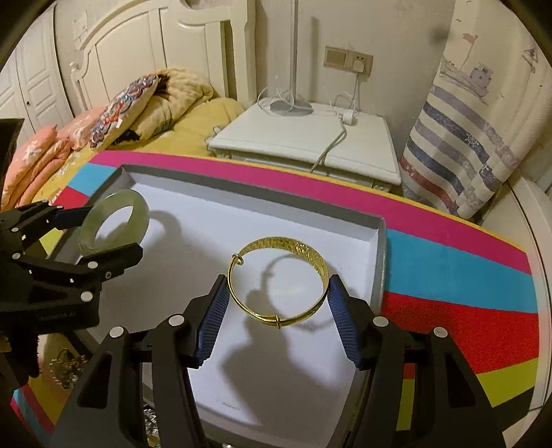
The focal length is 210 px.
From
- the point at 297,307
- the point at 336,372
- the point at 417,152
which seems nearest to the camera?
the point at 336,372

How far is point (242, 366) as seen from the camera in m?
0.114

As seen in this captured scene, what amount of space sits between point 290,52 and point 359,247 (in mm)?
797

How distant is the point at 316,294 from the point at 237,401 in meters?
0.093

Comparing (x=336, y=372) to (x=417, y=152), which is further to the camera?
(x=417, y=152)

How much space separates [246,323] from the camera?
13.3 cm

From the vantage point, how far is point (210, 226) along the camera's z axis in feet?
0.598

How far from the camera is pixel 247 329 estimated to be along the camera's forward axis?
5.13 inches

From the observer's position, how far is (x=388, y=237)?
0.580 ft

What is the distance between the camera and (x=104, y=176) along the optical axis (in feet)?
0.808

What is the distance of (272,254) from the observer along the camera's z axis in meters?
0.165

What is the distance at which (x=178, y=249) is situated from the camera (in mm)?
169

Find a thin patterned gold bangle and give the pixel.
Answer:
(278,283)

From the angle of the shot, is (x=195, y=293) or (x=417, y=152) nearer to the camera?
(x=195, y=293)

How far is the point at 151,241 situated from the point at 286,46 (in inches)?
32.00

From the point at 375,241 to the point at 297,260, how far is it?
0.207 feet

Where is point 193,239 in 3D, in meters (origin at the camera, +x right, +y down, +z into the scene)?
(-0.073, 0.010, 0.175)

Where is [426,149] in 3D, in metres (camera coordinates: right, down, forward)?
(0.389, -0.205, 0.429)
